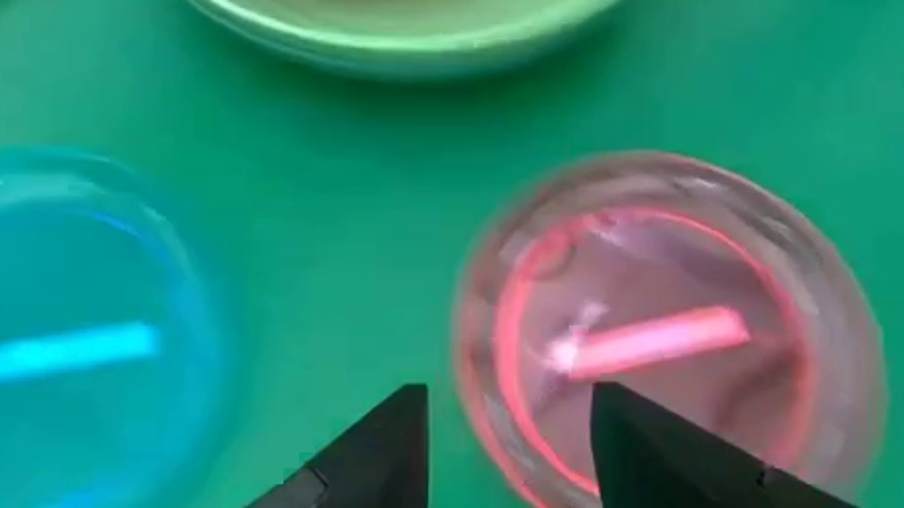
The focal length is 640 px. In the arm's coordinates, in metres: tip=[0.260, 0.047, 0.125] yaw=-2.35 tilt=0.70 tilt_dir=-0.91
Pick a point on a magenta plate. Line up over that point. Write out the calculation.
Magenta plate: pixel (669, 342)
Spot straight below the gripper: (438, 481)
Gap right in the image ≈ 0.089 m
Gap up in the image ≈ 0.052 m
Image right, in the arm's axes = (cos(yaw), sin(yaw)) = (cos(-2.35), sin(-2.35)) = (-0.703, -0.711)
Image up, in the arm's axes = (-sin(yaw), cos(yaw)) = (0.711, -0.703)
Move = gap right × image right + gap up × image up = 0.089 × (-0.703, -0.711) + 0.052 × (0.711, -0.703) = (-0.026, -0.100) m
Target = tip + move = (0.260, 0.047) + (-0.026, -0.100) = (0.234, -0.053) m
Distance to move = √((-0.026)² + (-0.100)²) = 0.103 m
Already lined up (within 0.02 m)? 0.103 ≥ 0.02, so no
